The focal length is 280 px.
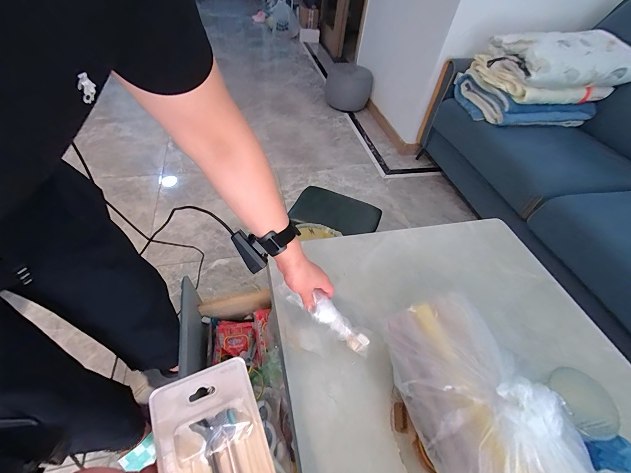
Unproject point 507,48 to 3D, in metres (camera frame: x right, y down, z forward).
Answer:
(0.829, -0.811, 1.223)

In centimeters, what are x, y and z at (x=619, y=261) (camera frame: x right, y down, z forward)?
(97.0, 7.8, 90.6)

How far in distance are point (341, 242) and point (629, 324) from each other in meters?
0.884

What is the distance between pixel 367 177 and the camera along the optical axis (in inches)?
63.54

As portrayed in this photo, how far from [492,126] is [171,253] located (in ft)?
4.923

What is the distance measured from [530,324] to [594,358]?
11.6 cm

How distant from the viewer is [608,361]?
52.9 centimetres

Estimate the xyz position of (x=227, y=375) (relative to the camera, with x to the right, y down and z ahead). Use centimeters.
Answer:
(-10.6, 16.8, 34.3)

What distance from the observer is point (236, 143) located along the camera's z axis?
0.333 m

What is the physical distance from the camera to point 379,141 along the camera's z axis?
1956 mm

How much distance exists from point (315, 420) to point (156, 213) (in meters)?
1.197

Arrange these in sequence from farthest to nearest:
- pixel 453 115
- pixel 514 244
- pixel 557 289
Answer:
1. pixel 453 115
2. pixel 514 244
3. pixel 557 289

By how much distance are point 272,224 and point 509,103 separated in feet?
4.241

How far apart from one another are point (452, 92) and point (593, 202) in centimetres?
77.4

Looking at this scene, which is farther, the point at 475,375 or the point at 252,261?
the point at 252,261

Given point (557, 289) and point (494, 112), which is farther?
point (494, 112)

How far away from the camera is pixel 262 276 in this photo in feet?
3.792

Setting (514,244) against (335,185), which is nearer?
(514,244)

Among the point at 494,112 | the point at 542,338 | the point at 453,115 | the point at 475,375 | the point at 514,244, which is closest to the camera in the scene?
the point at 475,375

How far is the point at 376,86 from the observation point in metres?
1.983

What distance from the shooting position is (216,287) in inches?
42.75

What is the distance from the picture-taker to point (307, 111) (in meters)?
2.153

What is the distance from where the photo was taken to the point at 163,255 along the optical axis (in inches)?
45.63
